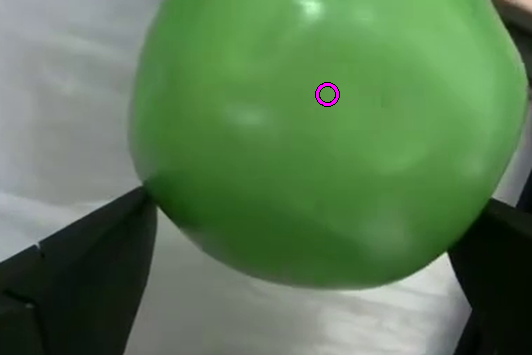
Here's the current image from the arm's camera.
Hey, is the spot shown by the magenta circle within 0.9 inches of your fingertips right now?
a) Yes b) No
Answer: b
